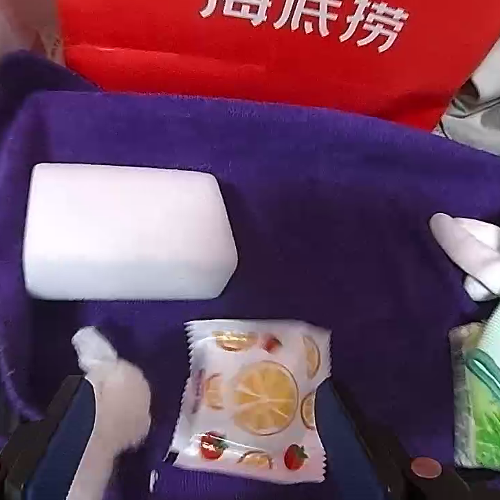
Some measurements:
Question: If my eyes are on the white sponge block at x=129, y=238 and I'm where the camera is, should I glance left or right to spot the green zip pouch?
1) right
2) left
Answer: 1

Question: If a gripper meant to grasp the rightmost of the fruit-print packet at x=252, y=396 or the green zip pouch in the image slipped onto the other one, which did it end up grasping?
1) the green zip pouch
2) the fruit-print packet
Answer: 2

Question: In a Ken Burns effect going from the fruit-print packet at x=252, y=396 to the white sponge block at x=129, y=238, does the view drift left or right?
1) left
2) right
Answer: 1

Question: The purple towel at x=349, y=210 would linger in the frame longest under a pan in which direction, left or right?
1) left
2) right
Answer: 2

